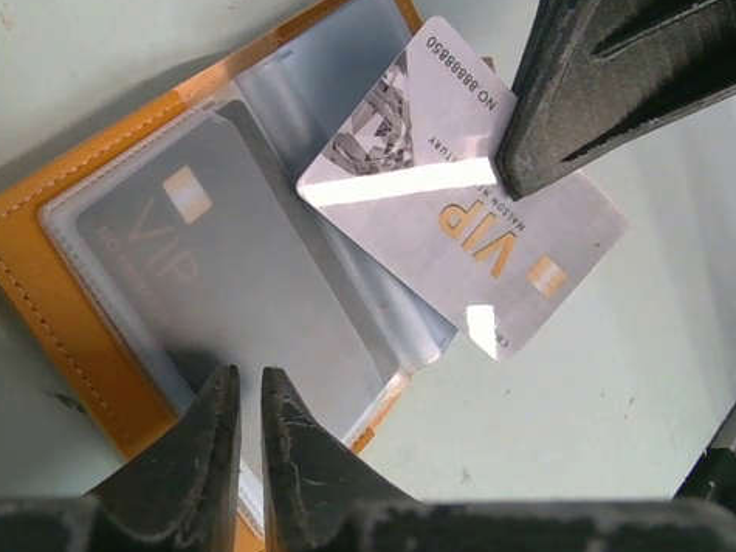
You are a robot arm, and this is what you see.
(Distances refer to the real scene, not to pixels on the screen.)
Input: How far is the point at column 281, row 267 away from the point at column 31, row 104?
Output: 6.7 centimeters
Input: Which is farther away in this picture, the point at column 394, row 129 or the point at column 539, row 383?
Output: the point at column 539, row 383
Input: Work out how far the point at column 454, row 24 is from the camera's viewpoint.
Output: 24.6 centimeters
